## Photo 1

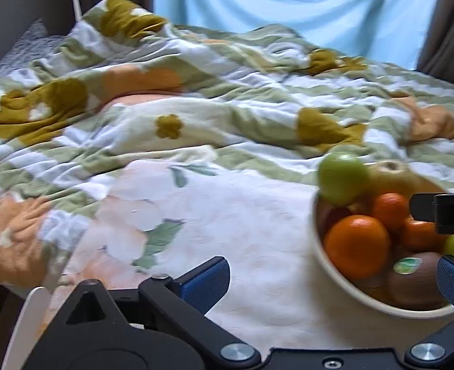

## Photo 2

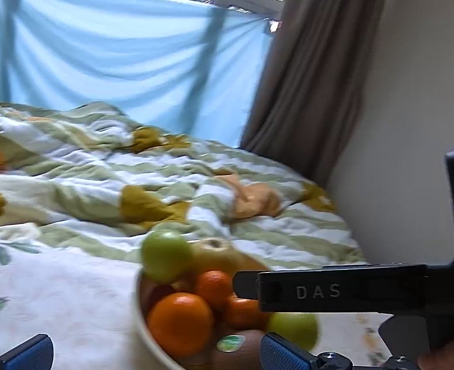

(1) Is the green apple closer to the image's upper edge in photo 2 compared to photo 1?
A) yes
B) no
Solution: B
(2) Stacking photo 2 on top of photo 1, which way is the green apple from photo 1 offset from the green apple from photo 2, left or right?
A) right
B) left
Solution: A
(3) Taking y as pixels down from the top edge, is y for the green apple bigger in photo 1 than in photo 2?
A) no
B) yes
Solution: A
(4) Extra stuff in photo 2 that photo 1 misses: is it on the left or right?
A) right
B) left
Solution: A
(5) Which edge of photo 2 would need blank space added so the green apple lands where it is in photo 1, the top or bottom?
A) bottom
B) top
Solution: A
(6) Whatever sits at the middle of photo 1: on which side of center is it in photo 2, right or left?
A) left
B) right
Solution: A
